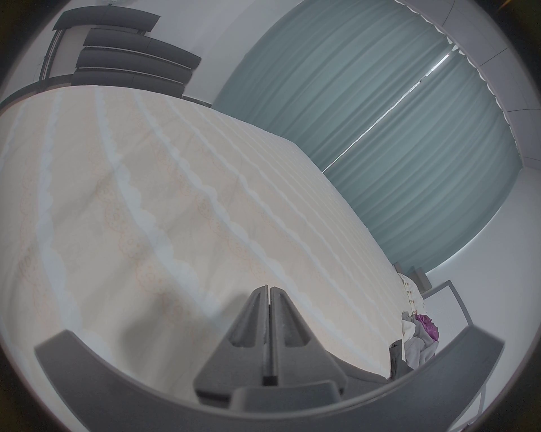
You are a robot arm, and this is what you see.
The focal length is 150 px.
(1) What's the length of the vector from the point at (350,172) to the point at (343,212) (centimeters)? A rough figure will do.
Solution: 83cm.
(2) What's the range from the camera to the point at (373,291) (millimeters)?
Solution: 335mm.
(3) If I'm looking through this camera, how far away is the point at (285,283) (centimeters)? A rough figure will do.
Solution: 16cm.
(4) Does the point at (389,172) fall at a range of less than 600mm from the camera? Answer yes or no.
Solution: No.
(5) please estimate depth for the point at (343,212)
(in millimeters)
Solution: 685mm.
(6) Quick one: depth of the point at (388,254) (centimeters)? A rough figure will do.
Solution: 134cm.
